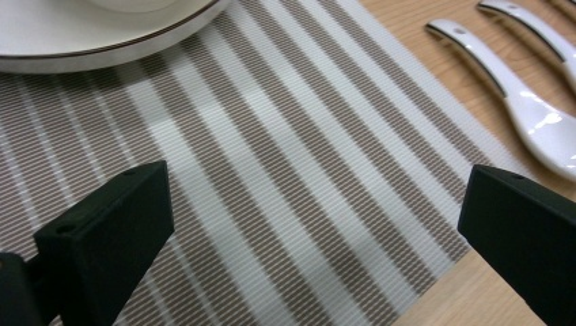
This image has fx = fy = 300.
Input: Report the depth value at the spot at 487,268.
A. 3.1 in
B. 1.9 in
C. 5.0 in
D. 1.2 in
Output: C. 5.0 in
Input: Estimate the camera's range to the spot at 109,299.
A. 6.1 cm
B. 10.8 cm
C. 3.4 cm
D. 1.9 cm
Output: A. 6.1 cm
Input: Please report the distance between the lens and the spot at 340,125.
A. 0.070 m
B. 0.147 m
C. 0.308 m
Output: B. 0.147 m
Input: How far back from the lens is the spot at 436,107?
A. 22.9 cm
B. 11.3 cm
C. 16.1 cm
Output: C. 16.1 cm
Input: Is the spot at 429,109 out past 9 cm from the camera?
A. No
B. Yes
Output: B. Yes
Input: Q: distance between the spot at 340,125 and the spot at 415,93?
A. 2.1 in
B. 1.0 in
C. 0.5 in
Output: A. 2.1 in
